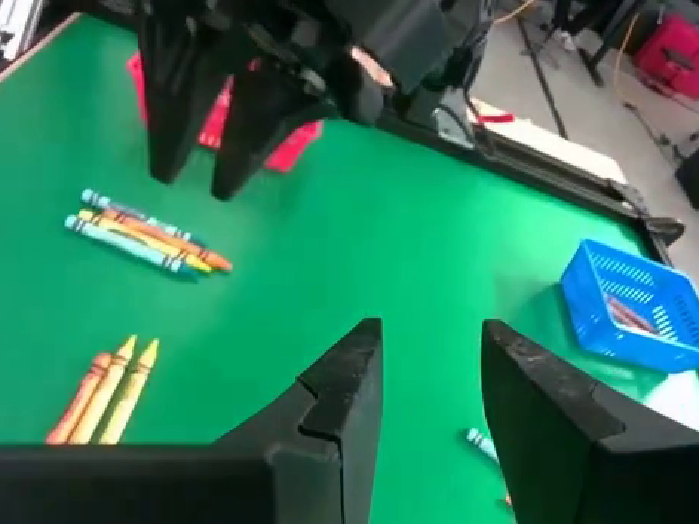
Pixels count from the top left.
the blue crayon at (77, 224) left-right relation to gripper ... left
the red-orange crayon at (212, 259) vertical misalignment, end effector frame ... down: 6.3 cm
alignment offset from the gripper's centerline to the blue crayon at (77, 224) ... left: 22.2 cm, then down: 3.3 cm
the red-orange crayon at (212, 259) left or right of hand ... left
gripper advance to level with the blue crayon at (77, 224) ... 21.0 cm
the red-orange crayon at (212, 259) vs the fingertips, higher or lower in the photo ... higher
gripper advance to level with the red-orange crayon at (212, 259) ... 22.9 cm
